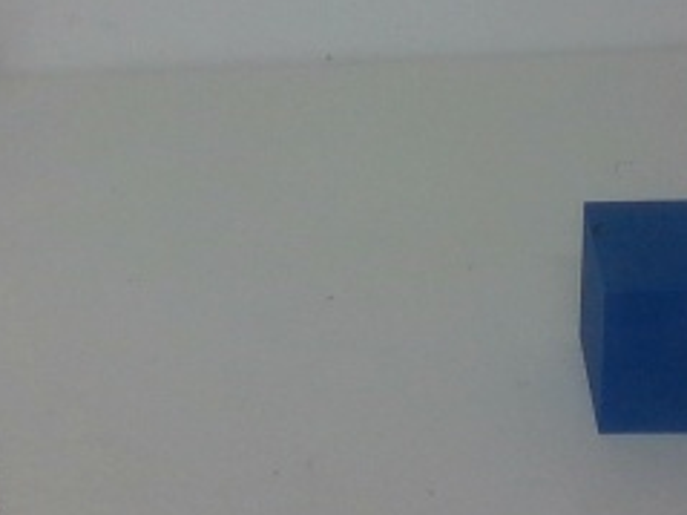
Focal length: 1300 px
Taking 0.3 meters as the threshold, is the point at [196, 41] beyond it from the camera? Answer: yep
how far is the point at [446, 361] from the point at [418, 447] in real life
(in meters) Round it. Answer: Close to 0.04 meters.
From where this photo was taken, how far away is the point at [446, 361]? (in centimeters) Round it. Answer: Approximately 43 centimeters.
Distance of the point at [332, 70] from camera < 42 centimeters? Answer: nope
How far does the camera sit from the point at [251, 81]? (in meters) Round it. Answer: The point at [251, 81] sits about 0.64 meters away.
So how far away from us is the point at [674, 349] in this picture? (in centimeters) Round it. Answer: Approximately 37 centimeters.
